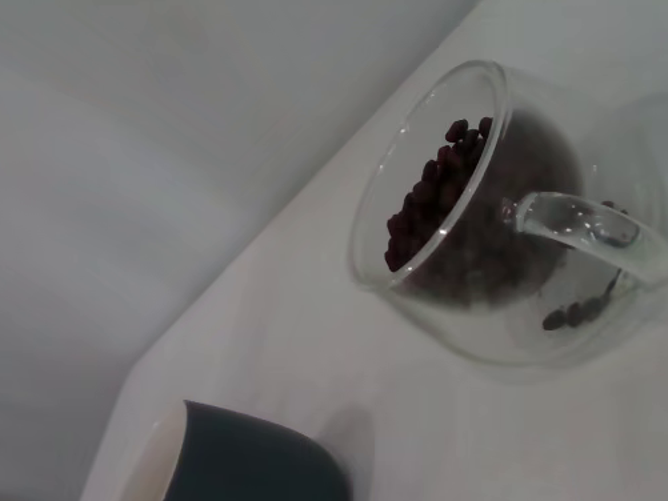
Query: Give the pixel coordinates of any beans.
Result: (438, 187)
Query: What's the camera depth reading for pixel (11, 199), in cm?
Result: 74.4 cm
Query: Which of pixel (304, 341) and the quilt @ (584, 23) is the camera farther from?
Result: I don't see any quilt in this image.
